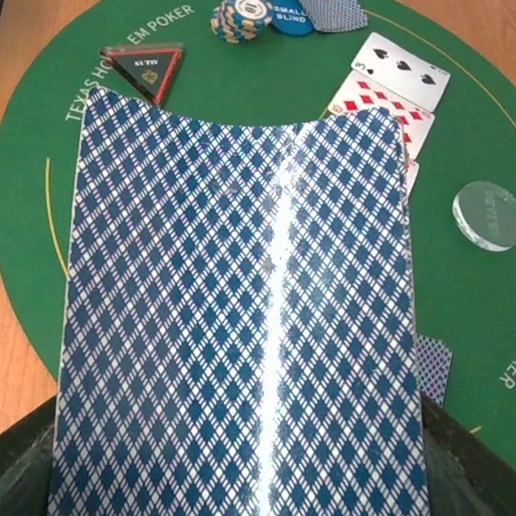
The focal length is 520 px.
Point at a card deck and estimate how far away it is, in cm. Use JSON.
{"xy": [239, 310], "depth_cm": 8.1}
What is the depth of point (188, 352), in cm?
7.8
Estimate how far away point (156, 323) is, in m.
0.079
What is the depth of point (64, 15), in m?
0.431
